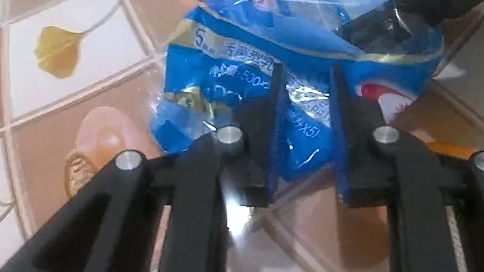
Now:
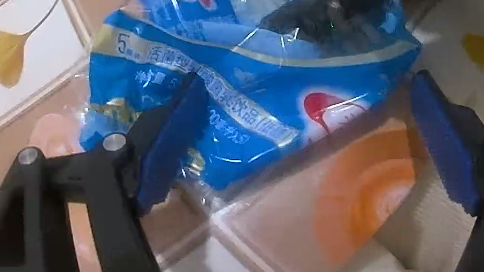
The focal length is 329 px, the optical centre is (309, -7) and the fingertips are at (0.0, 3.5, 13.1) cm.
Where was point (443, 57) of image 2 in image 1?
[472, 88]
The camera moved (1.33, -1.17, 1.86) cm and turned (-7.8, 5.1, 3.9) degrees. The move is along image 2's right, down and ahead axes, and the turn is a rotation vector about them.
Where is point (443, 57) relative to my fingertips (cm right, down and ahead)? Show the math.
Same point in image 1: (472, 88)
Lens distortion: too large to triangulate
Estimated depth ≈ 15.1 cm
Right of the camera ≈ 6.6 cm
Down from the camera ≈ 3.2 cm
Offset = (right, down, depth) - fingertips = (6.6, 3.2, 15.1) - (0.0, 3.5, 13.1) = (6.6, -0.3, 2.0) cm
Between the fingers? no
